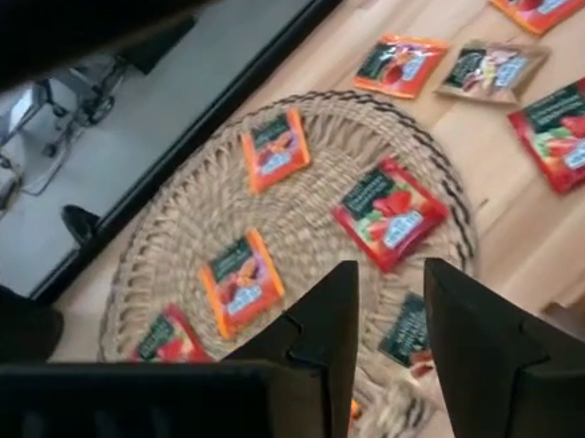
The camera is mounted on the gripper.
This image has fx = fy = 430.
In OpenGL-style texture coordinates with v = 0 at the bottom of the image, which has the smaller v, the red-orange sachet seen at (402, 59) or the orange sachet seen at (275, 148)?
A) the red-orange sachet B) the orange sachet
B
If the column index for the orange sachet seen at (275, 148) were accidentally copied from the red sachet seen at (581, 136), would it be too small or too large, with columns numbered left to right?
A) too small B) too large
B
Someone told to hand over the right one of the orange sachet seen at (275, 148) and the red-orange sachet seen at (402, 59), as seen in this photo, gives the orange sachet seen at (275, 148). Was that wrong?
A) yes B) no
A
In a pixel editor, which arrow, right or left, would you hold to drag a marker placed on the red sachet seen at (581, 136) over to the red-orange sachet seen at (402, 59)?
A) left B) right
A
